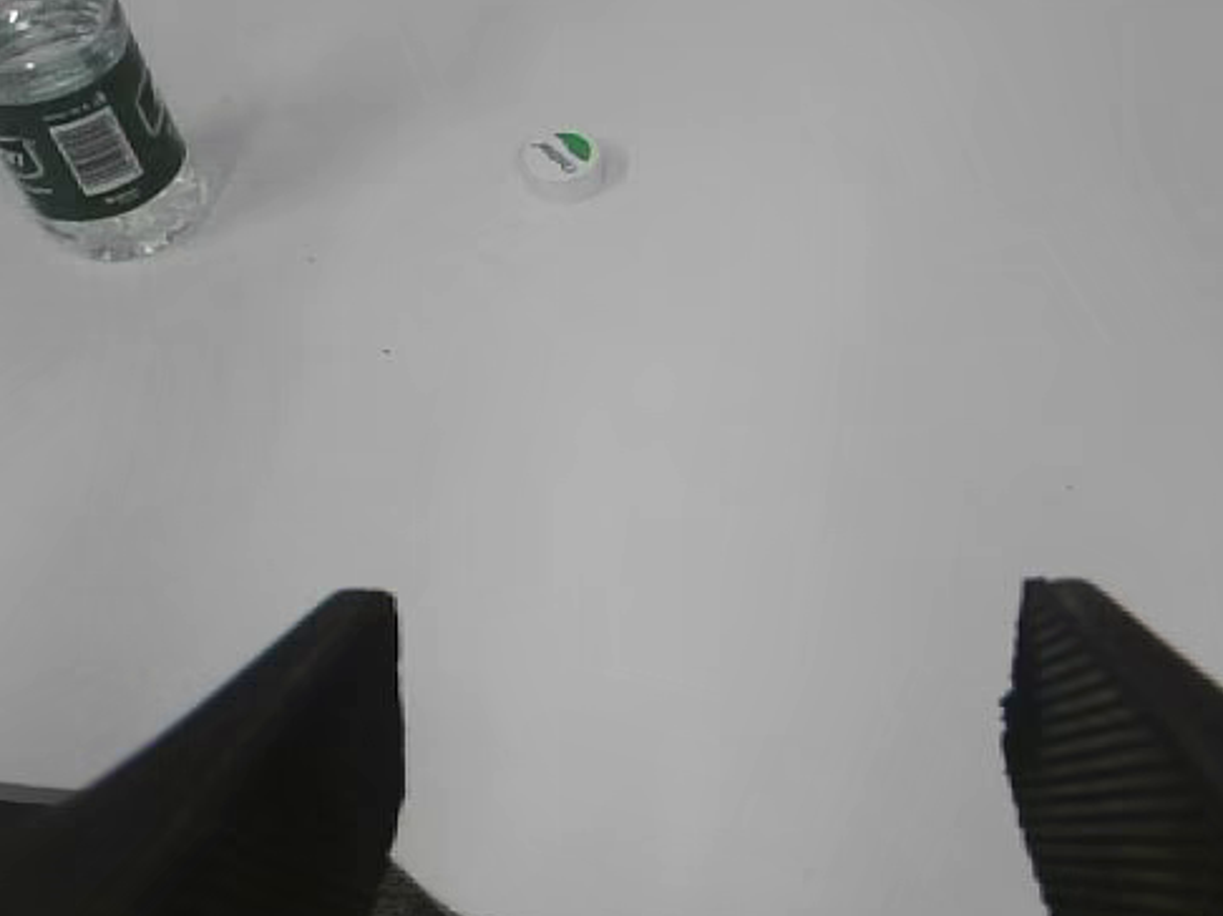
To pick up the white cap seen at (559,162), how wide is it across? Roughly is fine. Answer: approx. 3 cm
